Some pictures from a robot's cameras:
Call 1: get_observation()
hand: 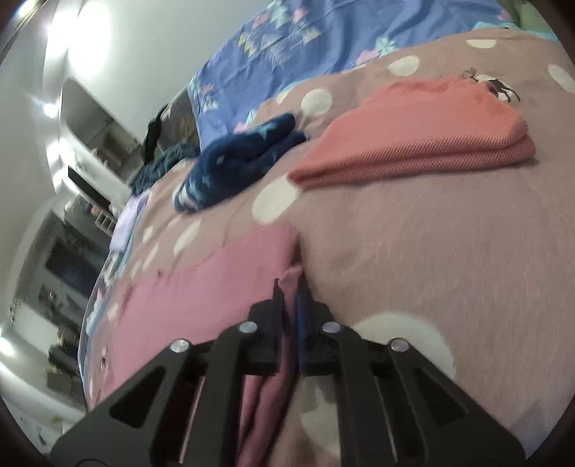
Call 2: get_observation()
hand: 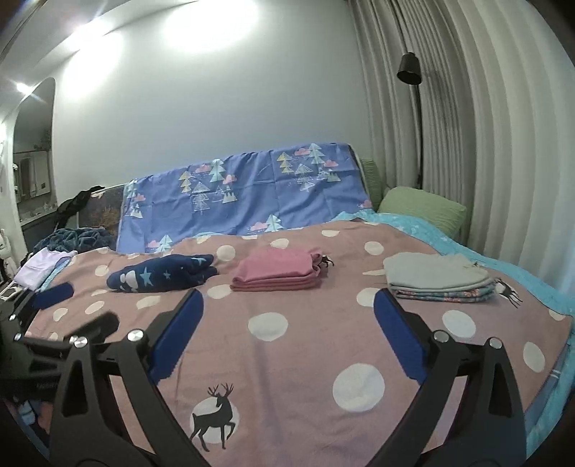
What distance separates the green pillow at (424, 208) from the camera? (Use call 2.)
I'd say 85.5 centimeters.
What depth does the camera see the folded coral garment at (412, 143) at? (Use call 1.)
Close to 11.6 centimeters.
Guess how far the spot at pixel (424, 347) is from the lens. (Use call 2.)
I'd say 6.3 centimeters.
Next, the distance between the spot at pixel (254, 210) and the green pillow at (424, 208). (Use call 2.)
Just about 85.0 centimeters.
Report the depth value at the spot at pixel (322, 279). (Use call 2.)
The spot at pixel (322, 279) sits about 47.9 centimeters away.
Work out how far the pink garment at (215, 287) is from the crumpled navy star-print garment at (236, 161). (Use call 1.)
I'd say 19.8 centimeters.
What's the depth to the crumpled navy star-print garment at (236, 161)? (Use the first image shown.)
Looks like 30.8 centimeters.
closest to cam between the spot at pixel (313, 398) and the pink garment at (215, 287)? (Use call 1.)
It looks like the spot at pixel (313, 398) is nearer.
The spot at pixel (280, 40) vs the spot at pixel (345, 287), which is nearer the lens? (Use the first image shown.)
The nearer one is the spot at pixel (345, 287).
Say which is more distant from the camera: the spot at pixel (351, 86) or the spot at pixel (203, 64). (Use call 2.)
The spot at pixel (351, 86) is deeper.
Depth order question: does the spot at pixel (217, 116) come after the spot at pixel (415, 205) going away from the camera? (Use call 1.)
Yep.
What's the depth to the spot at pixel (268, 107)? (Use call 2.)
Estimated at 129.9 centimeters.
